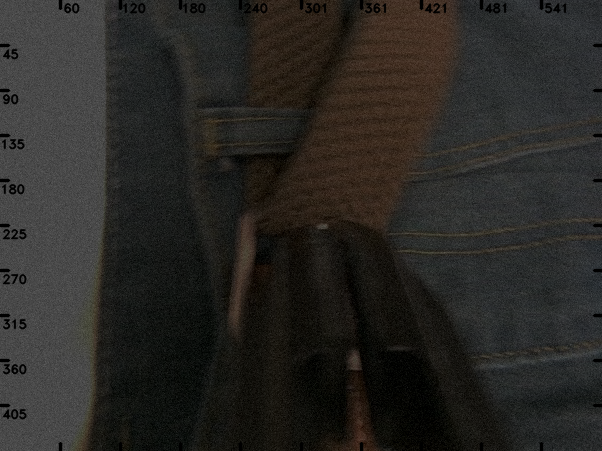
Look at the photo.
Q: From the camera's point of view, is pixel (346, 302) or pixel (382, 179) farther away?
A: pixel (382, 179)
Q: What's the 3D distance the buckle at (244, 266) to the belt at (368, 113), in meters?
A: 0.055
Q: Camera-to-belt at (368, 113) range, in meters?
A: 0.106
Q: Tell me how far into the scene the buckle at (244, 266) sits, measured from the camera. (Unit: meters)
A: 0.094
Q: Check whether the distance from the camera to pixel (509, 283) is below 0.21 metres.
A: Yep.
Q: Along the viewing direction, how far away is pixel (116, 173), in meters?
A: 0.113
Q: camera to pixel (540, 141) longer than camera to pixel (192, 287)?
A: Yep.
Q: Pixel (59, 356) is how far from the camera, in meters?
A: 0.098
